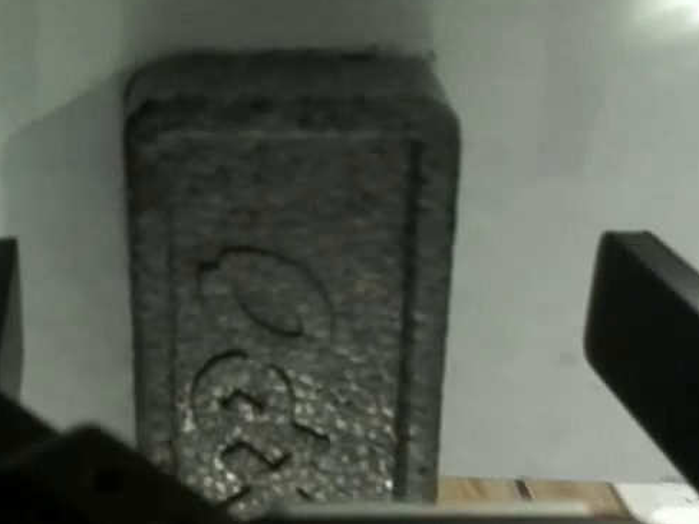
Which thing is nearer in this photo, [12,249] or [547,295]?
[12,249]

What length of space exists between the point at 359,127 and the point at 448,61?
0.093 ft

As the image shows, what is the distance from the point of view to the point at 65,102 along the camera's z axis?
7.10 inches

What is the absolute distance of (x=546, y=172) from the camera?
0.190m

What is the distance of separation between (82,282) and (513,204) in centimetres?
7.8

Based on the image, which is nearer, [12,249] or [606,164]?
[12,249]

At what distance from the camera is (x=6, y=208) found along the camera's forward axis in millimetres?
186

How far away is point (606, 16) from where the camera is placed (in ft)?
0.597

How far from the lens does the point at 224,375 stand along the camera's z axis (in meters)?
0.177

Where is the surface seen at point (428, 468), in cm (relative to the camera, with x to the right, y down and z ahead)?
(1.2, 3.4, 18.7)

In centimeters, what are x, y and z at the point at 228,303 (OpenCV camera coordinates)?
(-2.0, 0.7, 17.3)

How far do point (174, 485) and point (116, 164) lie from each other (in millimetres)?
104

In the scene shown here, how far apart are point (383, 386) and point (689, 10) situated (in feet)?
0.257

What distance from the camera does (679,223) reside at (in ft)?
0.638

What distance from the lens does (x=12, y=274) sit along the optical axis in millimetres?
134

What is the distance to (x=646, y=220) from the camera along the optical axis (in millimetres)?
194
